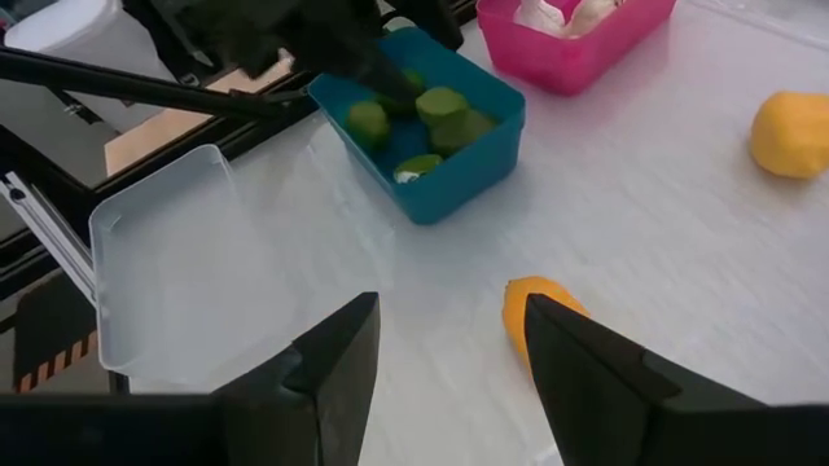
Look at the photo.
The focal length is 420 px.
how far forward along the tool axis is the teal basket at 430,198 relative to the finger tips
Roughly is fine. 22 cm
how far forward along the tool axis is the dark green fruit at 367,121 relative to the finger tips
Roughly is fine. 31 cm
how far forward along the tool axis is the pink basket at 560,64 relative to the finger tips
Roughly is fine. 30 cm
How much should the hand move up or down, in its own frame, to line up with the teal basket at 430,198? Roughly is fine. down: 3 cm
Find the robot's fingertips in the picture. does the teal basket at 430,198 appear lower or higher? higher
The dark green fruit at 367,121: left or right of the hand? left
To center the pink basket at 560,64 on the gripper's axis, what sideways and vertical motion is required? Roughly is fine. right: 11 cm / up: 7 cm
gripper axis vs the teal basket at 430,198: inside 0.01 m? no
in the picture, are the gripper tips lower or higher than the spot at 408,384 higher
